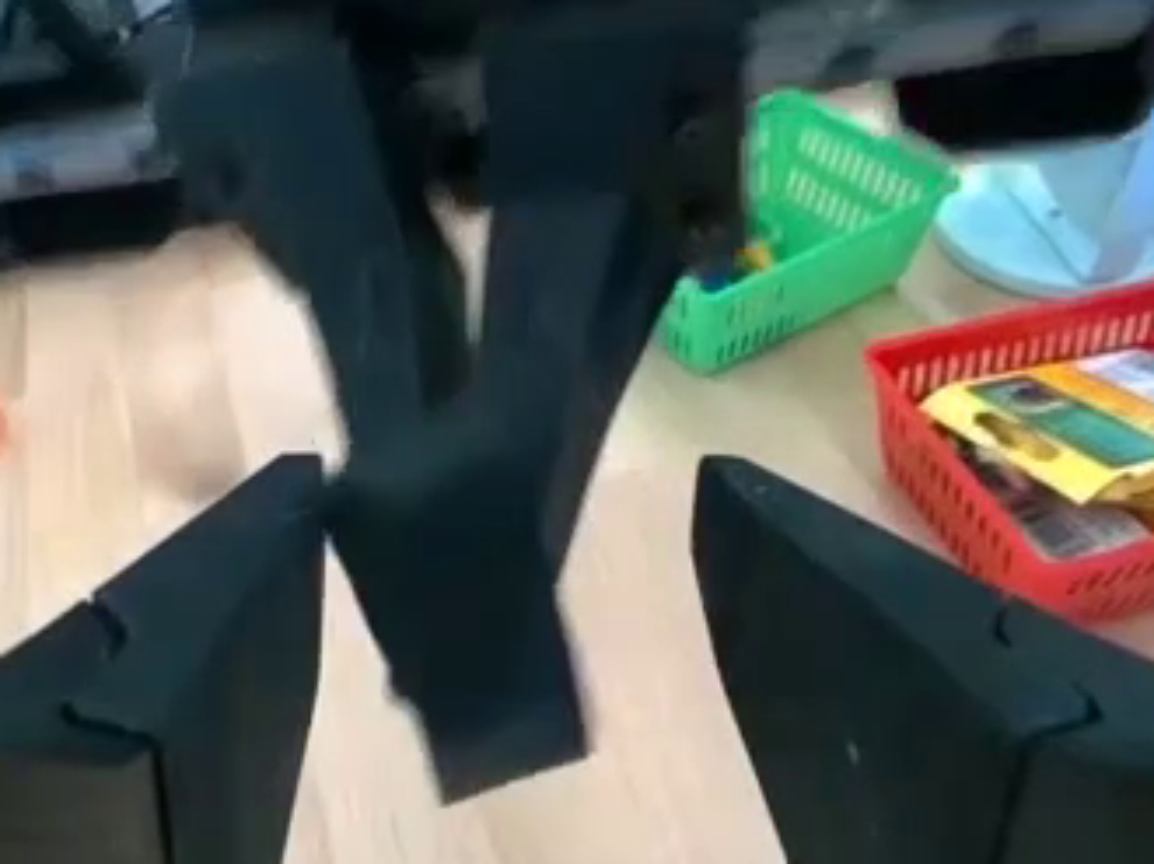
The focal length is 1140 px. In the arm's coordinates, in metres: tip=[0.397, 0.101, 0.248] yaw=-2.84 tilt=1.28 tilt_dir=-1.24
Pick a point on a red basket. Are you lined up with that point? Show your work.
Red basket: pixel (1141, 421)
Spot straight below the gripper: (540, 686)
Gap right in the picture ≈ 0.216 m
Gap up in the picture ≈ 0.209 m
Picture right, in the arm's axes = (cos(yaw), sin(yaw)) = (cos(-2.84), sin(-2.84)) = (-0.955, -0.297)
Picture up, in the arm's axes = (-sin(yaw), cos(yaw)) = (0.297, -0.955)
Move = gap right * picture right + gap up * picture up = 0.216 * (-0.955, -0.297) + 0.209 * (0.297, -0.955) = (-0.144, -0.264) m
New position = tip + move = (0.397, 0.101) + (-0.144, -0.264) = (0.253, -0.163) m
Length of the move = sqrt((-0.144)^2 + (-0.264)^2) = 0.301 m
Lined up (within 0.02 m)? 0.301 >= 0.02, so no
